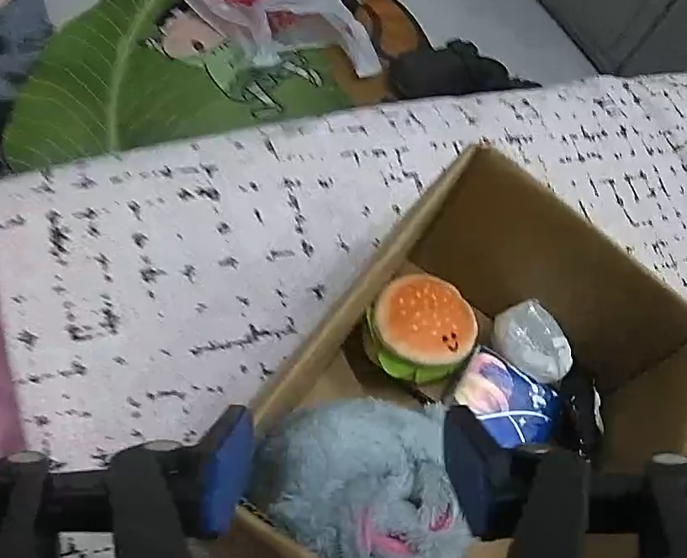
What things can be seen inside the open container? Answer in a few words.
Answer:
Burger toy, fluffy blue-grey plush, blue packet, clear plastic-wrapped item, dark item
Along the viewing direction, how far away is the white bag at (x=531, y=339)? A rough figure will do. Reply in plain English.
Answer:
About 29 centimetres from the camera.
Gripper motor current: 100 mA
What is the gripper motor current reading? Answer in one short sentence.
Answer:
The gripper motor current is 100 mA.
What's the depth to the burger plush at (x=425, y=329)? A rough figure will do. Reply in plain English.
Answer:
Looks like 28 centimetres.
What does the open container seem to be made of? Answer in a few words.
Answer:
Brown cardboard
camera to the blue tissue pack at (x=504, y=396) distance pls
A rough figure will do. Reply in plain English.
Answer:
Maybe 28 centimetres.
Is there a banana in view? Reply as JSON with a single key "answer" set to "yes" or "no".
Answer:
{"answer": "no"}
